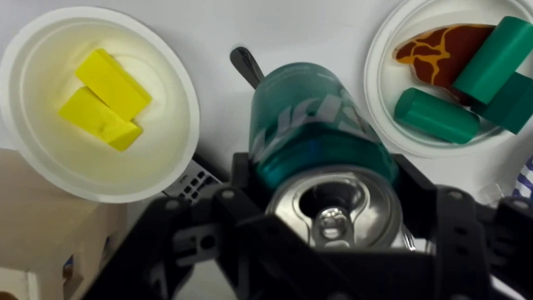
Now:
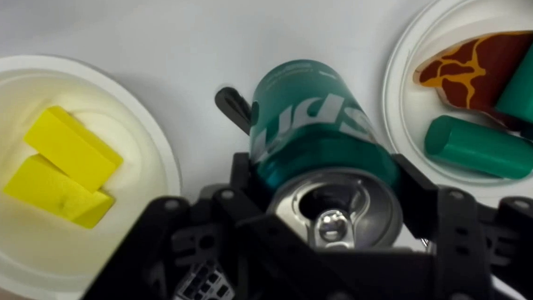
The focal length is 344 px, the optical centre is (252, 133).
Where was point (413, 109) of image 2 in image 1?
[388, 80]
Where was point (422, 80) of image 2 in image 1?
[398, 57]
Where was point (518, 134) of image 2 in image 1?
[469, 108]
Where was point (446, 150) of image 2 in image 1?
[408, 115]
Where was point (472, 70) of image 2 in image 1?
[439, 53]
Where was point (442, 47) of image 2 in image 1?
[419, 31]
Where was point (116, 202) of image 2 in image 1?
[144, 132]
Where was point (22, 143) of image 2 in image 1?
[73, 77]
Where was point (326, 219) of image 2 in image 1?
moved
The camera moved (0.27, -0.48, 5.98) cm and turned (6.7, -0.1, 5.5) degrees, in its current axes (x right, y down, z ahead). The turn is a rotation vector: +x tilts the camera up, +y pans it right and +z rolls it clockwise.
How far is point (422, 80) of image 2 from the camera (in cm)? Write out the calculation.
In image 1: (398, 57)
Lens distortion: small
Without the rotation = (398, 57) rotated by (-6.7, 0.1, -5.5) degrees = (390, 85)
Parallax in x = 390 − 422 = -32 px
Pixels from centre = 390 − 252 = 138 px
Depth = (focal length × move right − pixels from centre × move ahead) / parallax = (344 × 0.27 − 138 × 5.98) / (-32) = (92.88 − 825.24) / (-32) = -732.36 / (-32) = 22.9 cm
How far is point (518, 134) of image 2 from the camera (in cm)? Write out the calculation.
In image 1: (469, 108)
Lens distortion: small
Without the rotation = (469, 108) rotated by (-6.7, 0.1, -5.5) degrees = (467, 128)
Parallax in x = 467 − 518 = -51 px
Pixels from centre = 467 − 252 = 215 px
Depth = (focal length × move right − pixels from centre × move ahead) / parallax = (344 × 0.27 − 215 × 5.98) / (-51) = (92.88 − 1285.7) / (-51) = -1192.82 / (-51) = 23.4 cm
